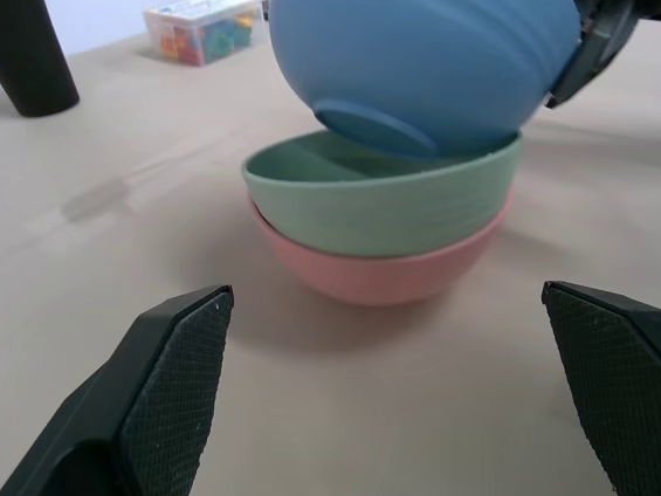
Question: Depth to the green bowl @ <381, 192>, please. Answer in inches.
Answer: 6.8

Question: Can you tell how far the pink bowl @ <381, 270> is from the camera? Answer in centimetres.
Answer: 19.7

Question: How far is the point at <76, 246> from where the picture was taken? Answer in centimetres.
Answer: 33.1

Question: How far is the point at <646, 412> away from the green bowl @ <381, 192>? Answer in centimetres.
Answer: 12.0

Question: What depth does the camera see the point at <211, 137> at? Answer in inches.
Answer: 17.5

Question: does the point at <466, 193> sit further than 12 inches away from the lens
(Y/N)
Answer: N

